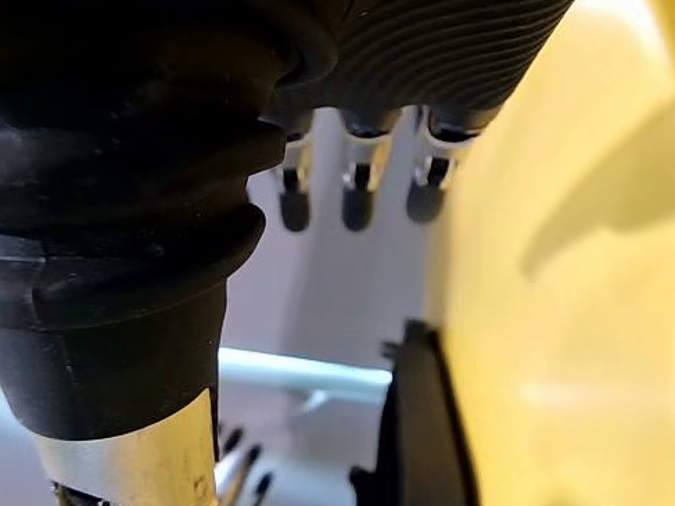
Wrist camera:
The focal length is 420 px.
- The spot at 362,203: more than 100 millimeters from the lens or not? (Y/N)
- Y
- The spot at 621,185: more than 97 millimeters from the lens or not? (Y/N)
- Y
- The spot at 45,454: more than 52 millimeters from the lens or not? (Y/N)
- Y
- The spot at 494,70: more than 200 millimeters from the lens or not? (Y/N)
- N
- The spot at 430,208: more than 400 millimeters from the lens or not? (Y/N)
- N
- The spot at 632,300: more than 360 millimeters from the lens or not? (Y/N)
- N
